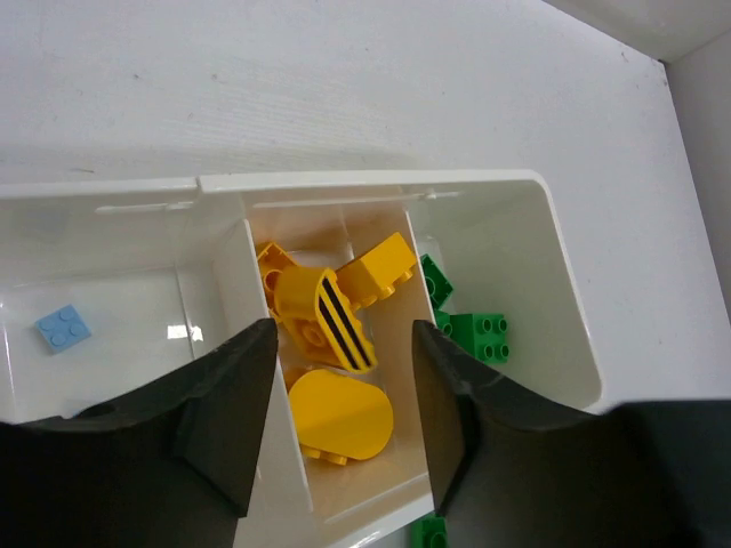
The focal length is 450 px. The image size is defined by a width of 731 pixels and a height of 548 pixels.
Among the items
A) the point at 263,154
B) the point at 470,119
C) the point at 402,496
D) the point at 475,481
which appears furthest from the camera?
the point at 470,119

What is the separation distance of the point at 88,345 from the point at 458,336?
202mm

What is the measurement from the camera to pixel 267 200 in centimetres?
18.1

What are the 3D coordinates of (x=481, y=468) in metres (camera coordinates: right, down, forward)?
(0.017, 0.028, 0.066)

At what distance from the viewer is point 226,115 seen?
271mm

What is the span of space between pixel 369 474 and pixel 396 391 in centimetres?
5.9

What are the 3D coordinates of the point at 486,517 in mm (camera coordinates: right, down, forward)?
(18, 37, 69)

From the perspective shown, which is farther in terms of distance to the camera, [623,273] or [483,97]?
[623,273]

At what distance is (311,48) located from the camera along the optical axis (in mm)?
314

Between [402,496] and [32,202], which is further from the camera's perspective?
[402,496]

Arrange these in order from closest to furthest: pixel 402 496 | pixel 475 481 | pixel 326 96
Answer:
1. pixel 475 481
2. pixel 402 496
3. pixel 326 96

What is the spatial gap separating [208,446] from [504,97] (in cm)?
42.1

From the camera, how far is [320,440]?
218mm

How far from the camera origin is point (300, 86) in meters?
0.303

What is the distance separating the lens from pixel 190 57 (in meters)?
0.267

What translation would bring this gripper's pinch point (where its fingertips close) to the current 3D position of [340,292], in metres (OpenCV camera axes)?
(-0.008, -0.010, 0.078)

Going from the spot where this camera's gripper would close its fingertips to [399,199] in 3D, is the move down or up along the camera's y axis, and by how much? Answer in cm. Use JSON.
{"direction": "up", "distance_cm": 5.7}

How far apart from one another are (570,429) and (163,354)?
0.718ft

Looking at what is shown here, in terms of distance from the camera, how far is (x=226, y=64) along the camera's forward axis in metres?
0.278

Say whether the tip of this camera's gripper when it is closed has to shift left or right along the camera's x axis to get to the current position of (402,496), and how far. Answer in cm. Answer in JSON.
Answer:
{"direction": "right", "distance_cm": 2.0}

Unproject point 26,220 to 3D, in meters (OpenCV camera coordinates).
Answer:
(-0.112, -0.020, 0.145)

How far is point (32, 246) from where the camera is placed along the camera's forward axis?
164 millimetres

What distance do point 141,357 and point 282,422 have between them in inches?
3.32

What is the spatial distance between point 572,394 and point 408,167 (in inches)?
7.58

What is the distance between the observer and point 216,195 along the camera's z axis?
16.5cm

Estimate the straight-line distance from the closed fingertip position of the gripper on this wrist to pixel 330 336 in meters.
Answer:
0.075

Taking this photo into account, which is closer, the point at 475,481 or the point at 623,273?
the point at 475,481
